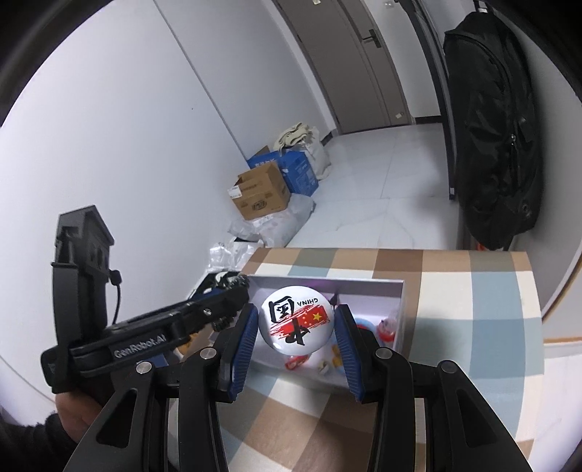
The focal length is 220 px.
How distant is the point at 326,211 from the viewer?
3.956 feet

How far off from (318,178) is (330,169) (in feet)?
0.615

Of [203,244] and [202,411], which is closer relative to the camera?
[202,411]

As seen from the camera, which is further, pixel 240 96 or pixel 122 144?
pixel 240 96

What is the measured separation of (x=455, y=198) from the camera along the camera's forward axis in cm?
83.1

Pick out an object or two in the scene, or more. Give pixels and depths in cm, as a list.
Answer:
- round badge [295, 318]: 11.0 cm

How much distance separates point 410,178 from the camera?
3.679 feet

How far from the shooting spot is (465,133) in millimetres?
261

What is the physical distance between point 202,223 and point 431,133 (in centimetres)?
189.6

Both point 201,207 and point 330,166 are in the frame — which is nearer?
point 201,207

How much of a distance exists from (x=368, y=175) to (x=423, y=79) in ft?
4.324

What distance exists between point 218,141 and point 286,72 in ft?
3.791

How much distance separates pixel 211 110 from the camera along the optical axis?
3.366 feet

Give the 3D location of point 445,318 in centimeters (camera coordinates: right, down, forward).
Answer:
(14.9, 6.6, 18.4)

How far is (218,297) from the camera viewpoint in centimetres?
15.1

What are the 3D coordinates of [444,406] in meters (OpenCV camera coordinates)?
(0.046, 0.048, 0.046)

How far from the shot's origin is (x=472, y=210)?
0.335m

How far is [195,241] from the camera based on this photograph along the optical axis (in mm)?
1044
